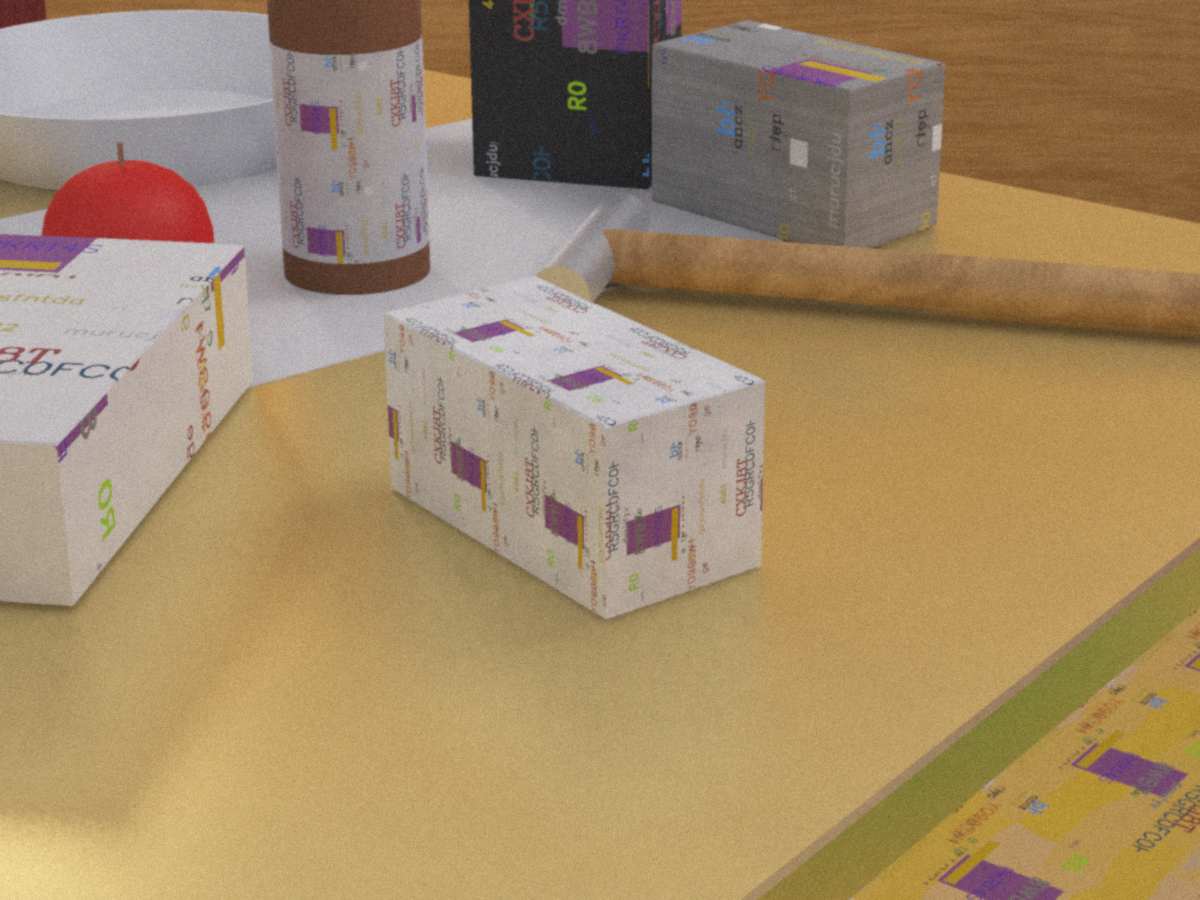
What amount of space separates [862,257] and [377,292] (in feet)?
0.72

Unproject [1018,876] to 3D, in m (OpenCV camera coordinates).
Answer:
(0.375, 0.382, 2.146)

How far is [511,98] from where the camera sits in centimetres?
122.7

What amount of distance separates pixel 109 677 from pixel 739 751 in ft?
0.66

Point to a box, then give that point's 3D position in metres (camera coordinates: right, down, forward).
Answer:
(576,442), at (-0.008, -0.002, 0.776)

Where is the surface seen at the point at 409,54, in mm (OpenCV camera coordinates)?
(-84, -174, 1055)

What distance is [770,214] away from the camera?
115.0 centimetres

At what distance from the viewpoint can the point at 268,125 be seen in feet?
4.04

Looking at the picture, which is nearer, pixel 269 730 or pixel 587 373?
pixel 269 730

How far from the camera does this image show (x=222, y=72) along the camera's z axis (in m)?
1.40

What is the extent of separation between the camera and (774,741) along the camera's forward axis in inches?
28.18

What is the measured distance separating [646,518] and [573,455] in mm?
32

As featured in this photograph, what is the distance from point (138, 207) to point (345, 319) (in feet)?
0.34

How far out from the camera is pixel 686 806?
68.3cm

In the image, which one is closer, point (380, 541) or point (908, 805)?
point (908, 805)

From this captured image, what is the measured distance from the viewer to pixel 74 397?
31.95 inches

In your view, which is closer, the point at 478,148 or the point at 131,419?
the point at 131,419

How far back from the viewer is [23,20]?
1670 mm
